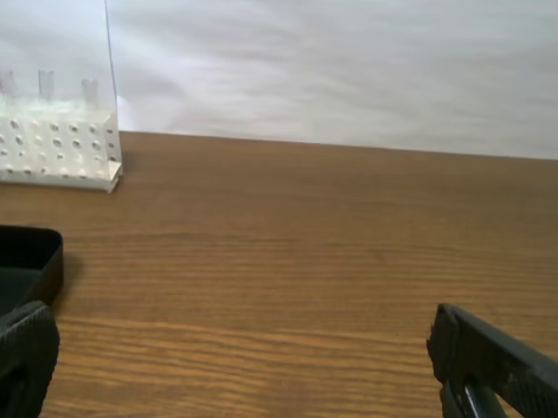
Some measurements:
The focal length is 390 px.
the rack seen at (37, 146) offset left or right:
257 millimetres left
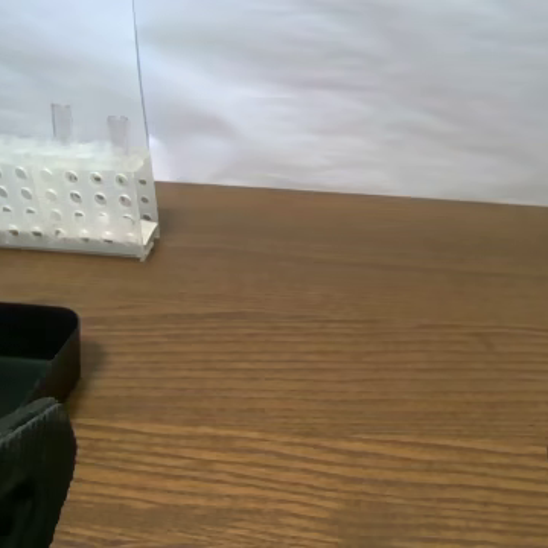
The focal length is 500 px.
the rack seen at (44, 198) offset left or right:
260 millimetres left
